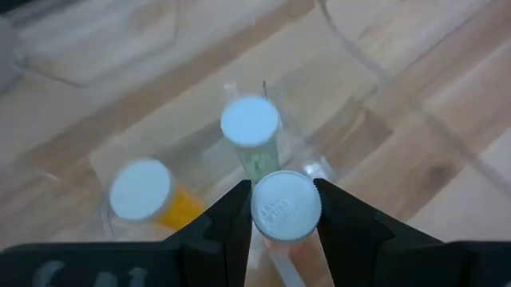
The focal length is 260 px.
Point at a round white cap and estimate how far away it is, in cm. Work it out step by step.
Pixel: (249, 122)
Endpoints: (220, 121), (279, 121)
Apparent size = 279 - 220 = 59 px
Physical size ~ 2.6 cm
Depth = focal length * physical size / apparent size = 260 * 2.6 / 59 = 11.5 cm
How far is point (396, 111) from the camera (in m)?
0.185
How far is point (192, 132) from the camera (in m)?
0.193
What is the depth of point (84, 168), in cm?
18.8
